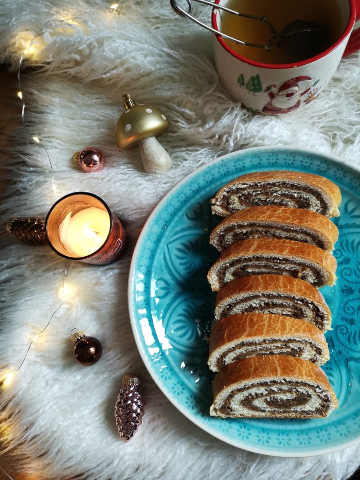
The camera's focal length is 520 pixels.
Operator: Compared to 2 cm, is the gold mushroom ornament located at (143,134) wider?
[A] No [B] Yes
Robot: B
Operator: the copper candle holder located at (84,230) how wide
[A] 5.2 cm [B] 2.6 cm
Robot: A
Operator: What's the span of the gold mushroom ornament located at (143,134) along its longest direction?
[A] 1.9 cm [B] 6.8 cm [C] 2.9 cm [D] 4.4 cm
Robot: B
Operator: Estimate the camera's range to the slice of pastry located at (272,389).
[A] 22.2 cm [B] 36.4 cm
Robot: B
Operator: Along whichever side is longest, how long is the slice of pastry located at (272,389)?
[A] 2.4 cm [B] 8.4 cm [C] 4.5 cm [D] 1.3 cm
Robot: B
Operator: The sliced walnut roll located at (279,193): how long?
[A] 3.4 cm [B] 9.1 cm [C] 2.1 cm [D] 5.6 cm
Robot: B
